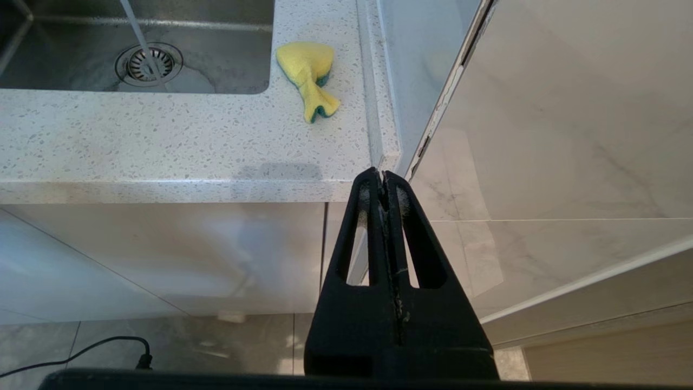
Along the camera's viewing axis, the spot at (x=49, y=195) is 273 mm out.
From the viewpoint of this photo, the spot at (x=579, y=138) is 217 mm away.
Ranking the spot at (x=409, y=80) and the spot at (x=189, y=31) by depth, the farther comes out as the spot at (x=189, y=31).
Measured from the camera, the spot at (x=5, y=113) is 299 mm away.
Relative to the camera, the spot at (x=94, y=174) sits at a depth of 275 mm.
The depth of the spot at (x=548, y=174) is 254 mm.
